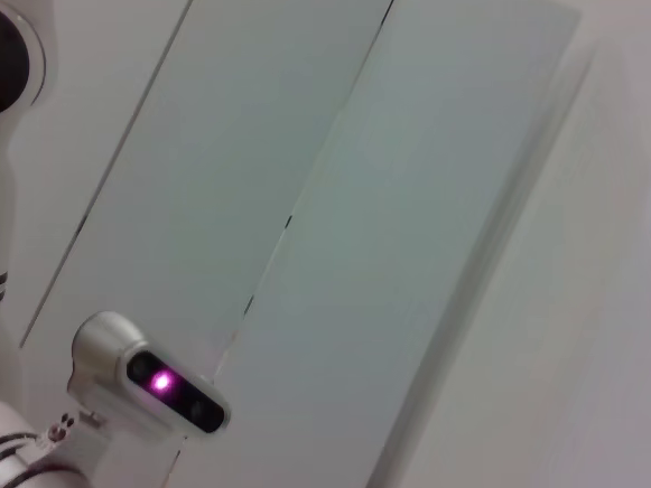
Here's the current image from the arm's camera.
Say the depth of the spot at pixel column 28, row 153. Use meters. 1.142m.
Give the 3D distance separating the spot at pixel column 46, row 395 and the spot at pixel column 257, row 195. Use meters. 0.510m.
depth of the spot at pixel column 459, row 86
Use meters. 1.216m.
